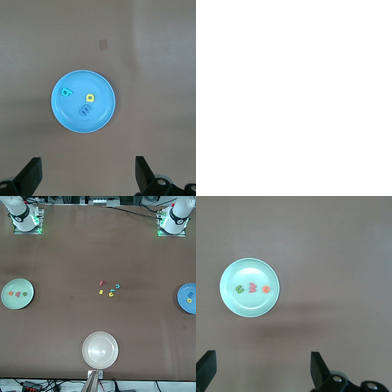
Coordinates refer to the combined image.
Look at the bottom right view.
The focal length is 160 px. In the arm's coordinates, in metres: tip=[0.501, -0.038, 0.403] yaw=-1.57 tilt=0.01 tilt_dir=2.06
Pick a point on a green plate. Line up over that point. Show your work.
Green plate: at (249, 308)
Spot straight below the gripper: (272, 300)
Gap right in the image ~ -0.079 m
Gap up in the image ~ -0.029 m
Image right, in the arm's axes = (cos(yaw), sin(yaw)) = (cos(-1.57), sin(-1.57)) = (0.001, -1.000)
Image up, in the arm's axes = (-sin(yaw), cos(yaw)) = (1.000, 0.001)
Move = gap right * image right + gap up * image up = -0.079 * (0.001, -1.000) + (-0.029) * (1.000, 0.001) = (-0.029, 0.079) m
Goal = tip + move = (0.501, -0.038) + (-0.029, 0.079) = (0.472, 0.041) m
Length of the move = sqrt((-0.029)**2 + 0.079**2) = 0.084 m
Lined up before the move (within 0.02 m)? 0.084 >= 0.02, so no
